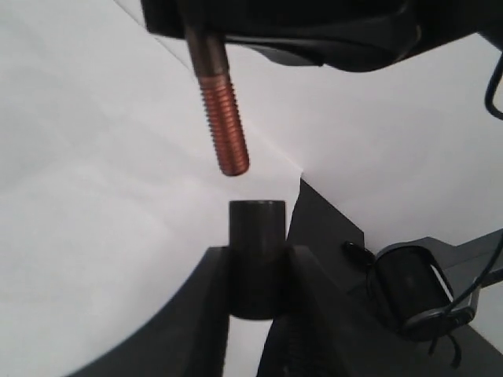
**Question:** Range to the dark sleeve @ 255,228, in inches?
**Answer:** I'd say 4.5 in.

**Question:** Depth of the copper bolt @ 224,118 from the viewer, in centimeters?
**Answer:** 11.8 cm.

